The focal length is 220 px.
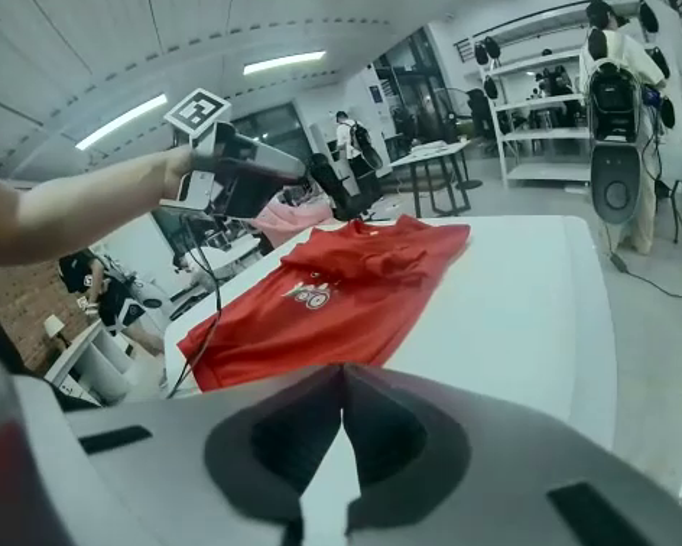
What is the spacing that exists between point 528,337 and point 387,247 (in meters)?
0.29

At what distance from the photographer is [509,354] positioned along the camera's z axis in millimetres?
170

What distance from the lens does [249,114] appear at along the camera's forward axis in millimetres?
3638

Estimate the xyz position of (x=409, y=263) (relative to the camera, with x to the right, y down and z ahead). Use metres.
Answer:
(0.100, -0.013, 0.309)

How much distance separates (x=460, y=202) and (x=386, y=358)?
286.9 centimetres

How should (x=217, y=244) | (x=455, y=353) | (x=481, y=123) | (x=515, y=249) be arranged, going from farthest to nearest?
(x=217, y=244), (x=481, y=123), (x=515, y=249), (x=455, y=353)

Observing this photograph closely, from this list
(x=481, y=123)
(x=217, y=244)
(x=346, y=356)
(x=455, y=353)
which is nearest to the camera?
(x=455, y=353)

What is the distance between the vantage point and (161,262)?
3.38 metres

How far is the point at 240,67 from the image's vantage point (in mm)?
2217

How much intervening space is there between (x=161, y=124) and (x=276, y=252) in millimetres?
4161

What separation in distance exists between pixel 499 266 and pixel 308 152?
5041 millimetres

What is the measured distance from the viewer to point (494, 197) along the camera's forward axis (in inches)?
87.10

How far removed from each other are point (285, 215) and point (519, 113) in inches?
145.34

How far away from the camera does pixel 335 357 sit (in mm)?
243

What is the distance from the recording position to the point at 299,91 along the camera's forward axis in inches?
144.33

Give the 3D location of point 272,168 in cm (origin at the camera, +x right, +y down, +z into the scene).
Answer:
(-8.4, -12.7, 24.2)

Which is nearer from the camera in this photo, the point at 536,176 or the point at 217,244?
the point at 536,176

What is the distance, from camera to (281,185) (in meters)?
0.27

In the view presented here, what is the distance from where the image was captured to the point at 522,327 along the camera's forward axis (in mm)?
184

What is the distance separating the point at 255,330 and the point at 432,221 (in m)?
0.43

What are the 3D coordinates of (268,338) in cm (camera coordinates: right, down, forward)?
(-11.3, 10.3, 32.5)

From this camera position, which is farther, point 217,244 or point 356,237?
point 217,244
